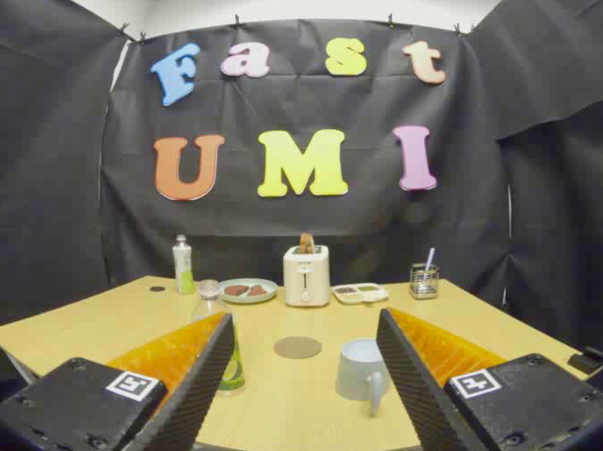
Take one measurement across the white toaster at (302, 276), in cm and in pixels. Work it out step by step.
Actual span ≈ 12.5 cm
Opposite edges: (283, 276), (329, 276)
Apparent span = 329 - 283 = 46 px
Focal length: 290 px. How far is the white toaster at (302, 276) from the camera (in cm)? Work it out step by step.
Distance from the camera = focal length × actual span / apparent span = 290 × 12.5 / 46 = 78.8 cm
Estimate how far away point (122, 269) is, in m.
1.05
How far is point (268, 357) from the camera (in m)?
0.46
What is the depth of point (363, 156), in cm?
111.9
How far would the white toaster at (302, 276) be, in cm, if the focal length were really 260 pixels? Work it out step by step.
Distance from the camera = focal length × actual span / apparent span = 260 × 12.5 / 46 = 70.7 cm
